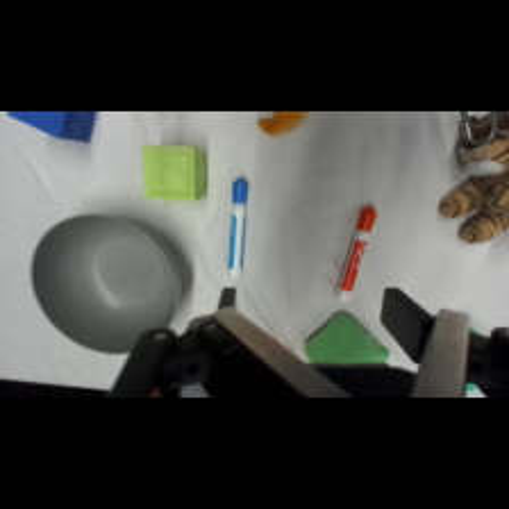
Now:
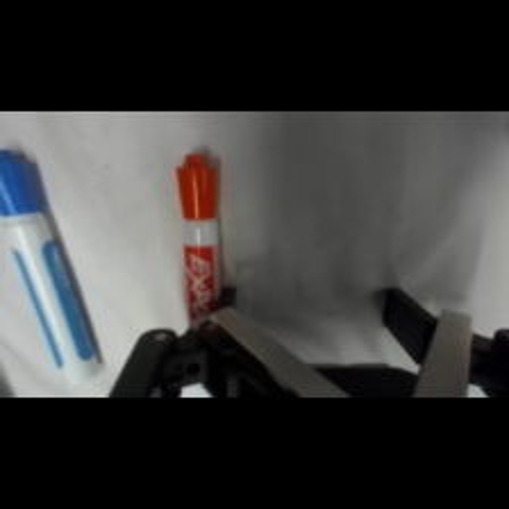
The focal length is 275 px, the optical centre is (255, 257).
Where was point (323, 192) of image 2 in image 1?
[355, 221]
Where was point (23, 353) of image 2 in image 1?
[208, 260]
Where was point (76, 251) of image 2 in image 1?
[249, 222]
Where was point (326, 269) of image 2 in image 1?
[348, 251]
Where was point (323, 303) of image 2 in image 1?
[344, 266]
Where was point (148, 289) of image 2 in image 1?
[273, 244]
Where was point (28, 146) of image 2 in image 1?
[247, 178]
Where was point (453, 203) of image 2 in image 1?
[403, 236]
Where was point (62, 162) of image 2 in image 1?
[258, 187]
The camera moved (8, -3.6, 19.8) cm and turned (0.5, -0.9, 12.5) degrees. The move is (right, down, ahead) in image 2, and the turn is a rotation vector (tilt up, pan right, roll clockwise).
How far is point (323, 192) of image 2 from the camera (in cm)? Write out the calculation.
Same point in image 1: (355, 221)
Lens distortion: small
With the camera's turn undone = (355, 221) rotated by (-0.5, 0.9, -12.5) degrees = (350, 202)
Shift in x = 350 − 323 = 27 px
Pixels from centre = 350 − 255 = 95 px
Depth = (focal length × move right − pixels from centre × move ahead) / shift = (275 × 8 − 95 × 19.8) / 27 = (2200 − 1881) / 27 = 319 / 27 = 11.8 cm
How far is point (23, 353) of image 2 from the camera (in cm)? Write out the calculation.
Same point in image 1: (208, 260)
Lens distortion: small
With the camera's turn undone = (208, 260) rotated by (-0.5, 0.9, -12.5) degrees = (214, 272)
Shift in x = 214 − 23 = 191 px
Pixels from centre = 214 − 255 = -41 px
Depth = (focal length × move right − pixels from centre × move ahead) / shift = (275 × 8 − (-41) × 19.8) / 191 = (2200 − (-811.8)) / 191 = 3011.8 / 191 = 15.8 cm
